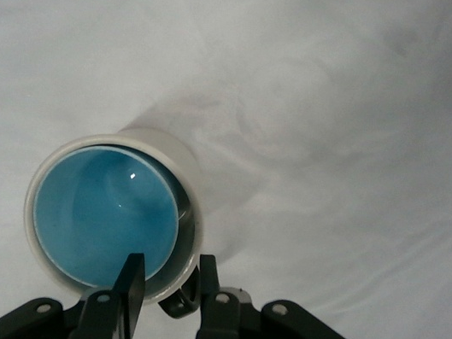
Fingertips: closer than 350 millimetres to the cloth at (305, 72)?
=> yes
For the fingertips to meet the blue cup at (106, 200), what sideways, vertical and forward/back shift is required (millimetres)?
=> left 47 millimetres, up 32 millimetres and forward 60 millimetres
